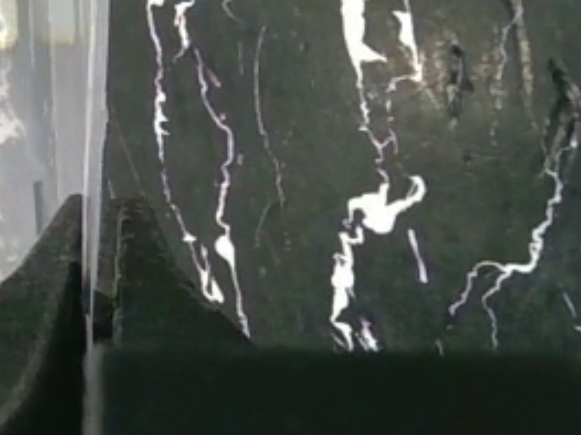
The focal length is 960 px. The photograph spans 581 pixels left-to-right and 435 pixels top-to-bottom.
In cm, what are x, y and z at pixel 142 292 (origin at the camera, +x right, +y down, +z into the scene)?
(-1.6, 0.8, 10.0)

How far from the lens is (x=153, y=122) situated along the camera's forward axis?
255mm

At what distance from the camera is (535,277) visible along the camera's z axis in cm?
18.4

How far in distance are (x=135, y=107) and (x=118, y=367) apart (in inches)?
9.08

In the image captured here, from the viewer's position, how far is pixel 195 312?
97mm

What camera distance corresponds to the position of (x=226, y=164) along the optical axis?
0.238 metres

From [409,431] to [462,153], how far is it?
15.5 centimetres

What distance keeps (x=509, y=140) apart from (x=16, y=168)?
0.197m

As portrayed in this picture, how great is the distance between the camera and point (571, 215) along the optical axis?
0.570ft

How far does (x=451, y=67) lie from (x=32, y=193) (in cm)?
18.5

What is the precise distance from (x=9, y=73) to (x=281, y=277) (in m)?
0.128

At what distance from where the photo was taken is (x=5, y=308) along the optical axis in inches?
3.72

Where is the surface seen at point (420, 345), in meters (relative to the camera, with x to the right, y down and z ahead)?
(0.026, 0.026, 0.211)

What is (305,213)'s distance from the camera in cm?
22.3

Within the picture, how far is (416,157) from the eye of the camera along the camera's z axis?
0.194 meters

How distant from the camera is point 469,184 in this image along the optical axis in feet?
0.613

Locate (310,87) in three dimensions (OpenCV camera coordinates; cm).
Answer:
(0.4, -2.8, 20.8)
